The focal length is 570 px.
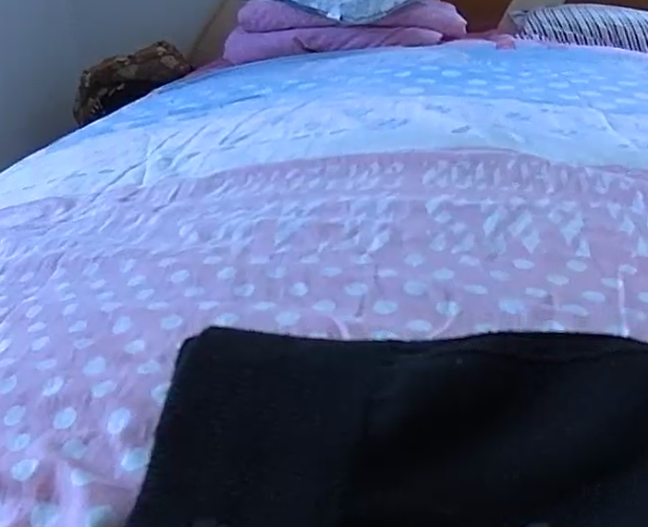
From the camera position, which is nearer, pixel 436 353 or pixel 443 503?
pixel 443 503

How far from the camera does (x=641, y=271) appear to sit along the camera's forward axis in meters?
0.220

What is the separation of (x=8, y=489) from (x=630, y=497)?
0.550ft

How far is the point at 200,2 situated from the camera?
5.813ft

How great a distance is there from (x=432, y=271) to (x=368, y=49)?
112.6 centimetres

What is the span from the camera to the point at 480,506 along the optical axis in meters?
0.104

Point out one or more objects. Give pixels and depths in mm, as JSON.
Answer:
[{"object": "bed", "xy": [296, 224], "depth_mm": 301}, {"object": "pants", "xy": [573, 464], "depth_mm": 107}]

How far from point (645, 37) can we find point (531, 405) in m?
1.555

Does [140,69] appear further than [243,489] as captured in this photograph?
Yes

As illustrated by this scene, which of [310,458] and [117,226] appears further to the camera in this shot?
[117,226]

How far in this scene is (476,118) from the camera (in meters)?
0.467

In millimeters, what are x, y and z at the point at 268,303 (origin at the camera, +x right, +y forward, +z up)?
(-22, 224, -16)

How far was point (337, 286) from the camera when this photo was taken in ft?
0.758

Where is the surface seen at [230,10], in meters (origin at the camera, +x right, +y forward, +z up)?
(-0.320, 1.767, 0.867)

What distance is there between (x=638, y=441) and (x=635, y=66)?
3.600 ft

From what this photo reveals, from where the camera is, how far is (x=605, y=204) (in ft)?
0.947

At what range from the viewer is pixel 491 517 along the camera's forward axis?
0.102 m

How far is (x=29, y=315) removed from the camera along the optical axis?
245 millimetres
